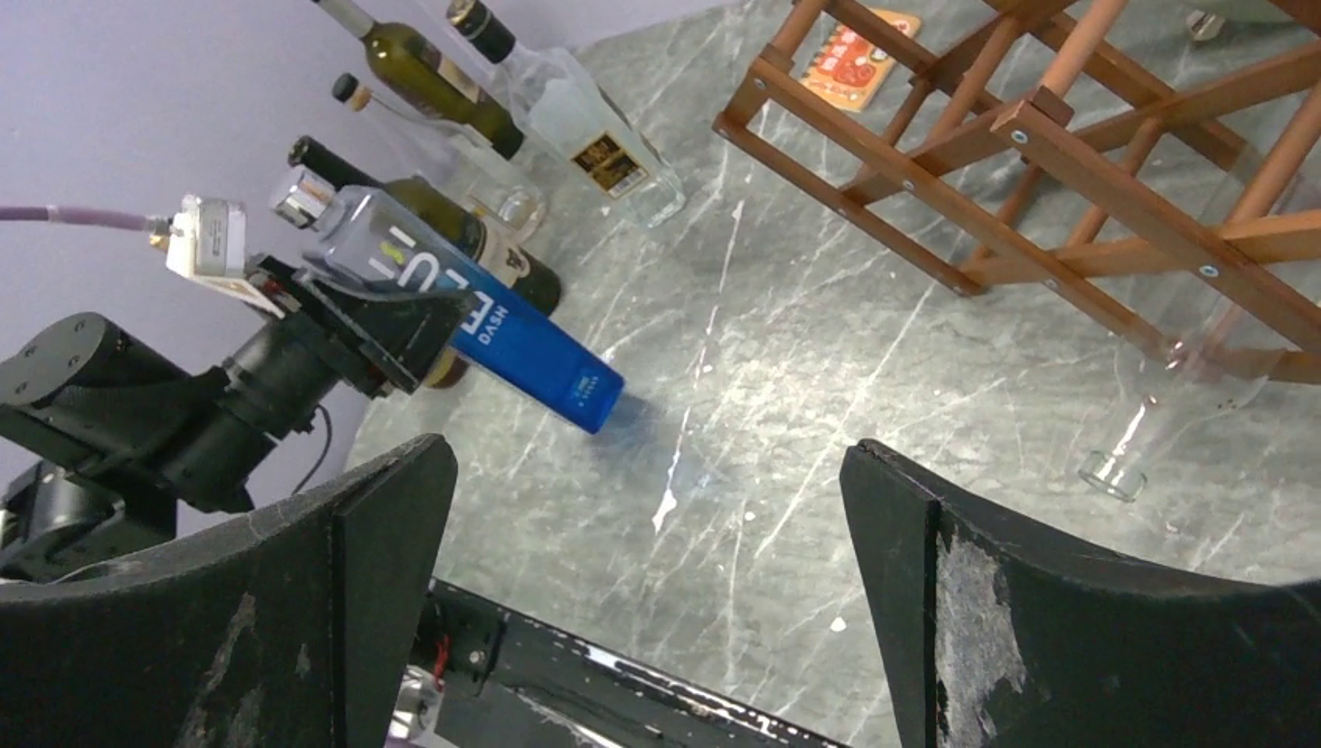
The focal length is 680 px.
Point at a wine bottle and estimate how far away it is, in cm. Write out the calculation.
Pixel: (410, 66)
Endpoints: (399, 95), (438, 51)
Apparent size = √((438 − 399)² + (95 − 51)²) = 59 px
Physical size ≈ 7.0 cm
Depth = focal length × physical size ÷ apparent size = 680 × 7.0 ÷ 59 = 80.7 cm
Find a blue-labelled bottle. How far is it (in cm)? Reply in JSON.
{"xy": [382, 250], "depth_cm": 44.0}
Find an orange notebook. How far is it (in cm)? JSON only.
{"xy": [851, 69], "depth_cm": 63.4}
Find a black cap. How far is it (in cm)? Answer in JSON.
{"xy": [346, 84], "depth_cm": 64.6}
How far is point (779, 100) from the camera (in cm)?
38.8
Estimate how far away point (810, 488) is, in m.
0.520
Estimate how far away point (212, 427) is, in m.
0.394
